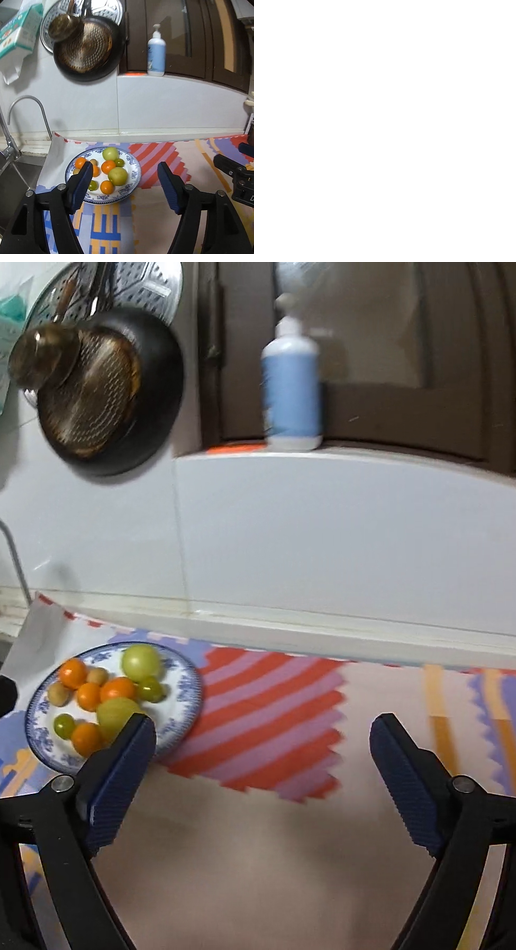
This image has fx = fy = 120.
Along the camera's viewing axis, the round blue-and-white patterned china plate at (135, 172) is 0.317 m out.
Along the camera's viewing axis, the colourful striped mat at (152, 156) is 0.389 m out.
Along the camera's viewing axis, pixel (109, 67) is 0.318 m out.
Along the camera's viewing axis, pixel (187, 47) is 0.366 m out.
Along the camera's viewing axis, pixel (82, 162) is 0.316 m out.
